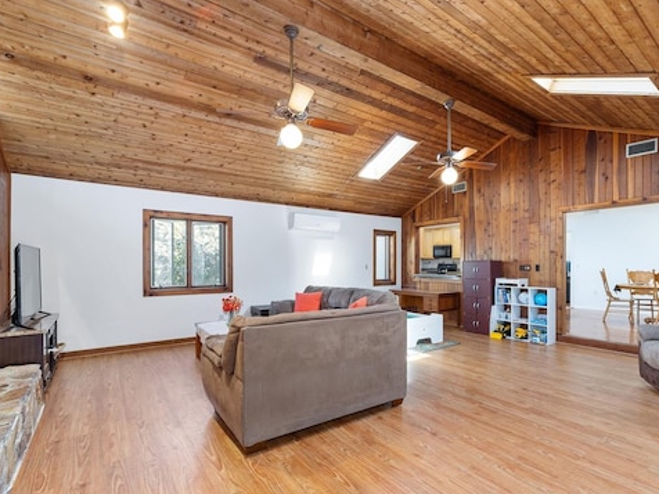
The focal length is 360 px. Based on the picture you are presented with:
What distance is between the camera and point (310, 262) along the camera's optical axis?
7346mm

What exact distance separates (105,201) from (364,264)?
4935 millimetres

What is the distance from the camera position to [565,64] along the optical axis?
3293mm

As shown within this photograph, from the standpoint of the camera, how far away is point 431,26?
10.7ft

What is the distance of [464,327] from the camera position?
6.56 metres

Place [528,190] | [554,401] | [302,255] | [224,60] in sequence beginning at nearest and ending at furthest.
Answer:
[554,401]
[224,60]
[528,190]
[302,255]

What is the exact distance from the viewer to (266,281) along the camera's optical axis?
22.4 ft

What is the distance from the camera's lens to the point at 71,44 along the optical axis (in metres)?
3.51

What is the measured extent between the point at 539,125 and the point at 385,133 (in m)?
2.70

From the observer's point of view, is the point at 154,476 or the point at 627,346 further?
the point at 627,346

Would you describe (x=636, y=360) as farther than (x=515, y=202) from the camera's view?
No

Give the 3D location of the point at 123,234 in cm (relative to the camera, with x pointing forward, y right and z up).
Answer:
(561, -301, 16)

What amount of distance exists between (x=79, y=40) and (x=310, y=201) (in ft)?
14.1

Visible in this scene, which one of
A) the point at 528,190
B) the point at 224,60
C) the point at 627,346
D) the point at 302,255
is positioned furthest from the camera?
the point at 302,255

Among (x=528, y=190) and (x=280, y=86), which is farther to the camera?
(x=528, y=190)

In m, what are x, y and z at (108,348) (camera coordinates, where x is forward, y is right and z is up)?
(5.40, -3.15, -1.48)

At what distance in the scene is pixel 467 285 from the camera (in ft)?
21.4

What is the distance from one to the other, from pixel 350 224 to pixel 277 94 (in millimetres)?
3891

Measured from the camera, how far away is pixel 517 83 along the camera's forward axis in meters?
4.14

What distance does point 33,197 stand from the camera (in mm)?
5108

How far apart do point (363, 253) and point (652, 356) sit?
5541mm

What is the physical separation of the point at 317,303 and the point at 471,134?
3880 millimetres

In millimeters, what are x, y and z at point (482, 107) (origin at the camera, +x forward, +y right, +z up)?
(4909, 2156, 1935)
